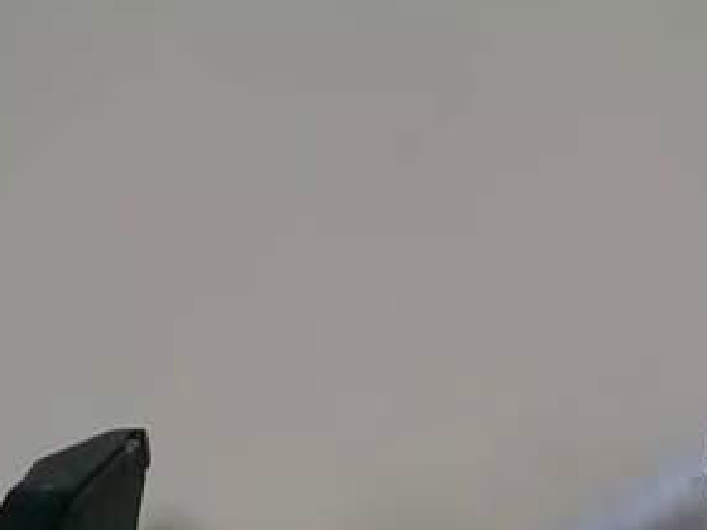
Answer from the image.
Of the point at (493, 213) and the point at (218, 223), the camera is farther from the point at (218, 223).
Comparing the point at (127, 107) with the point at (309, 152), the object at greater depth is the point at (127, 107).
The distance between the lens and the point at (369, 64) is 14.2 inches.
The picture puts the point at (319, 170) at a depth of 13.2 inches.
